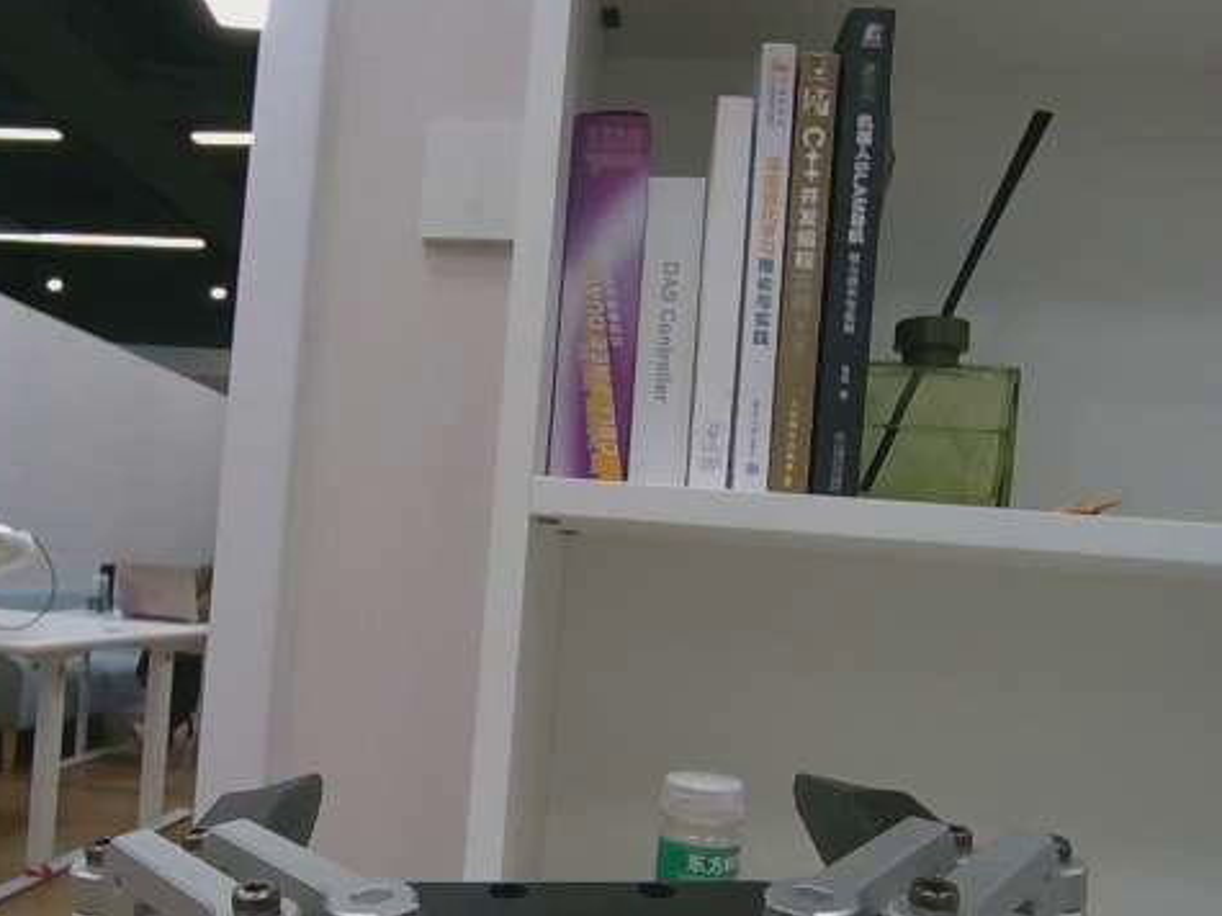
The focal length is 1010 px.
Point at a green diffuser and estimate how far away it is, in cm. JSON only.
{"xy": [942, 418], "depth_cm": 56.7}
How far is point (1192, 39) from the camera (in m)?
0.63
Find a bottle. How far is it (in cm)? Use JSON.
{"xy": [701, 804], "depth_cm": 48.8}
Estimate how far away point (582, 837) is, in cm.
71.5
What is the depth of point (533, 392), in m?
0.48
